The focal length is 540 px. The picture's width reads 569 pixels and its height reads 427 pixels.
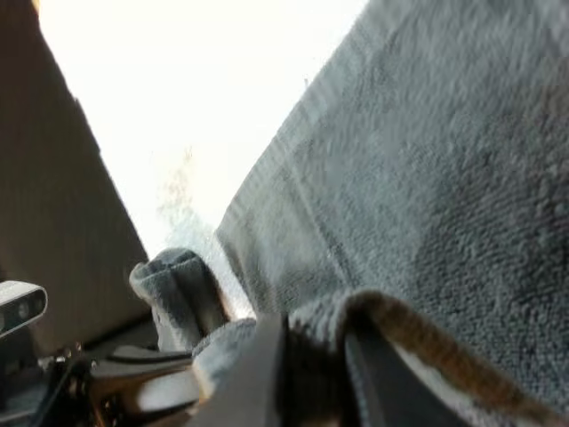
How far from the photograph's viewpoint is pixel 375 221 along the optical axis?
0.224m

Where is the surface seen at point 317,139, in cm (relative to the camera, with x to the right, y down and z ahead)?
(1.2, -3.7, 23.9)

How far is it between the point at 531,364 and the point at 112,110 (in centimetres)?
47.4

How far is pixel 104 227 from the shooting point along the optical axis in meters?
1.156

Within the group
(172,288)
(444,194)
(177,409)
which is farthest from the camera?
(172,288)

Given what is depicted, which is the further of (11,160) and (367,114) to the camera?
(11,160)

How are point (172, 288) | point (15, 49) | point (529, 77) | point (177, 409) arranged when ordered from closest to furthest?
point (529, 77), point (177, 409), point (172, 288), point (15, 49)

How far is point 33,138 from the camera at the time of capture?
1082 mm

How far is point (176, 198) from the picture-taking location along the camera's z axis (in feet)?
1.536

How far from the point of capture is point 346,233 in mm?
249

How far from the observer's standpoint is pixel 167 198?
0.491 metres

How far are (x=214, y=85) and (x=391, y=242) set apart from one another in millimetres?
151

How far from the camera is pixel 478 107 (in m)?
0.159

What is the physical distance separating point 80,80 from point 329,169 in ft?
1.551

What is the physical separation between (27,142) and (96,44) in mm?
674

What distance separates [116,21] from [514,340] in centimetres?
37.4

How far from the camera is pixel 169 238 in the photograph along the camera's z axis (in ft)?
1.782

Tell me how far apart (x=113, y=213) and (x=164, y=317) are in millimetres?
771

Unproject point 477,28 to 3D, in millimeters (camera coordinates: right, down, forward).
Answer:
(51, -53, 149)

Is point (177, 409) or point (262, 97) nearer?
point (262, 97)

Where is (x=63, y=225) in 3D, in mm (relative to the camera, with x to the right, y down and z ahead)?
(-467, 7, 1120)

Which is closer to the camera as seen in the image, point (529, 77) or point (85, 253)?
point (529, 77)

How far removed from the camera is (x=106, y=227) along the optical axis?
45.60 inches
